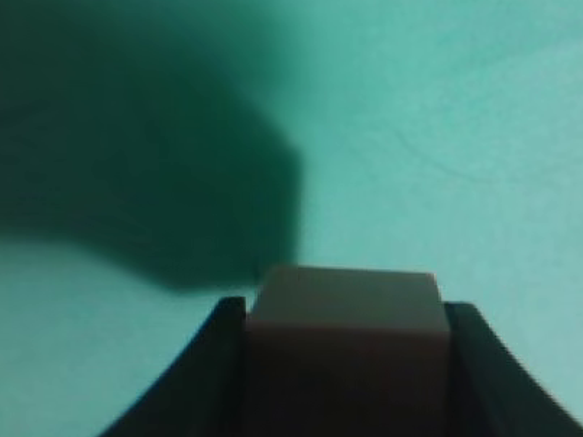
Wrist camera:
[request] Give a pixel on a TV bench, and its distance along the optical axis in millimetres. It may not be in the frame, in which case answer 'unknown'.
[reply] unknown
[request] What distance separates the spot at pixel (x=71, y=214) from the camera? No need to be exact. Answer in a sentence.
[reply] It's about 159 millimetres away.
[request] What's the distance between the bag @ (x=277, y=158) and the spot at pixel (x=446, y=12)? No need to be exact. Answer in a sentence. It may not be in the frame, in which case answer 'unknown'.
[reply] unknown
